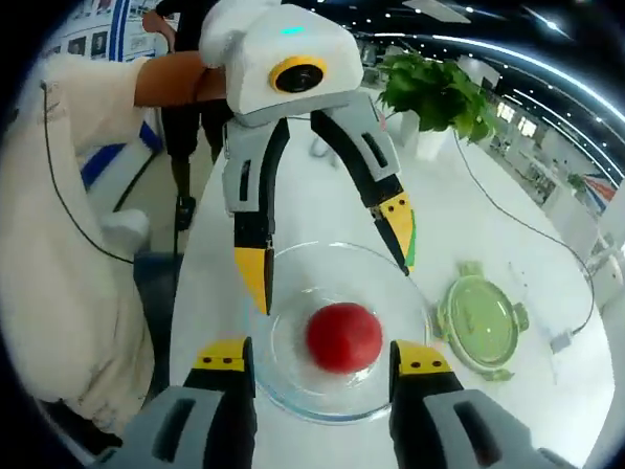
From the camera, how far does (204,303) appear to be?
0.221m

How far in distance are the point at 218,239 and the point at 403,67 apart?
0.529m

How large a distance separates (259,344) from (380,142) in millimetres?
211

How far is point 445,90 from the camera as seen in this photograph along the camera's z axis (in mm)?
364

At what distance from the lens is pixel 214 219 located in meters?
0.309

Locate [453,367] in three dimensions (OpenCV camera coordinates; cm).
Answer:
(16.7, 16.3, 19.1)

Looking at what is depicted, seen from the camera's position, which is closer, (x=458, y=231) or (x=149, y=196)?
(x=458, y=231)

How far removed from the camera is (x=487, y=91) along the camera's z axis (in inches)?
85.89

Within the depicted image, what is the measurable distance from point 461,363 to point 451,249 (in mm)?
200

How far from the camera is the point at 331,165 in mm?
453

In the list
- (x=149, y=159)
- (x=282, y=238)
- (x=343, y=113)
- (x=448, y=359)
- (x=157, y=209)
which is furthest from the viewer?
(x=149, y=159)

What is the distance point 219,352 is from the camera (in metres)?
0.084

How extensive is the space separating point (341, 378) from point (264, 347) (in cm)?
8.4

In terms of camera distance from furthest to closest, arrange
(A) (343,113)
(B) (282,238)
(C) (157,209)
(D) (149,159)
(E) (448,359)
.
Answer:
(D) (149,159) > (C) (157,209) > (B) (282,238) > (E) (448,359) > (A) (343,113)

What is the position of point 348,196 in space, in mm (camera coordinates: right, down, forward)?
(63, -68, 385)

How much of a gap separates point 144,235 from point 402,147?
73.7 centimetres

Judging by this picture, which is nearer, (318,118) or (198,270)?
(318,118)

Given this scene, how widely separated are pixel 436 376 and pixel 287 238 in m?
0.258

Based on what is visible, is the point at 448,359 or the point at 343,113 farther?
the point at 448,359

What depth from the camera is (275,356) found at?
195 millimetres

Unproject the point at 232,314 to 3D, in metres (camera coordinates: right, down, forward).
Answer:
(-0.088, 0.086, 0.219)

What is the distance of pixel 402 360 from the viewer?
0.260 ft

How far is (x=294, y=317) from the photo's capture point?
0.743ft
